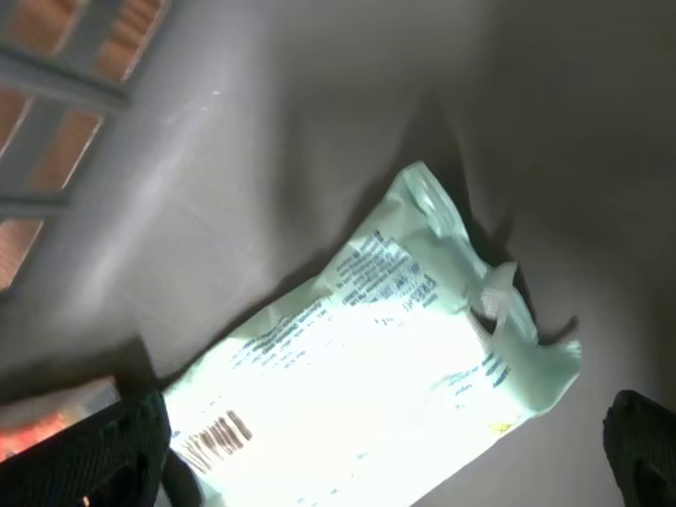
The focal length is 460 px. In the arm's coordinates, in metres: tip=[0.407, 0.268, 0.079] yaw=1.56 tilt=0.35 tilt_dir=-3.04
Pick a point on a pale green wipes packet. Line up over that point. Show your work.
Pale green wipes packet: at (361, 389)
Spot straight below the gripper: (385, 351)
Offset right in the picture ≈ -0.008 m
Offset up in the picture ≈ -0.013 m
Picture right, in the arm's axes = (cos(yaw), sin(yaw)) = (cos(1.56), sin(1.56)) = (0.011, 1.000)
Picture up, in the arm's axes = (-sin(yaw), cos(yaw)) = (-1.000, 0.011)
Move = offset right · picture right + offset up · picture up = -0.008 · (0.011, 1.000) + (-0.013) · (-1.000, 0.011) = (0.013, -0.008) m
Goal = tip + move = (0.407, 0.268) + (0.013, -0.008) = (0.420, 0.260) m
Length of the move = √(0.013² + (-0.008)²) = 0.015 m
Already lined up (within 0.02 m)? 0.015 < 0.02, so yes
